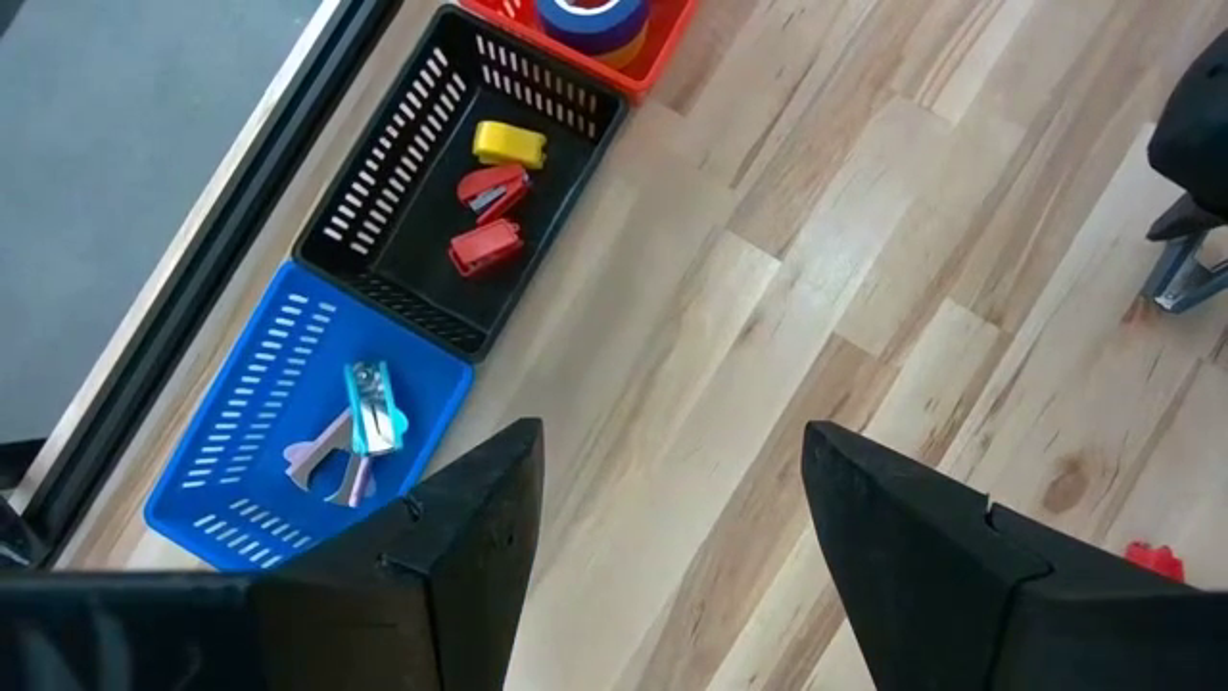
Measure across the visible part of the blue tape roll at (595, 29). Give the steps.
True size ≈ 5.1 cm
Opposite edges: (545, 27), (641, 27)
Size in pixels = 641 - 545 = 96 px
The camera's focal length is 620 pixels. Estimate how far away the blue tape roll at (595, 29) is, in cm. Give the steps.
Depth = focal length × true size / size in pixels = 620 × 5.1 / 96 = 32.9 cm
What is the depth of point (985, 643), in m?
0.06
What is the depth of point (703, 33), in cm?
36.6
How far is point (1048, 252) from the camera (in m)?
0.35
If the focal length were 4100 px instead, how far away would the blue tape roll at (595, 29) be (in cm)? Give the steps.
Depth = focal length × true size / size in pixels = 4100 × 5.1 / 96 = 217.8 cm
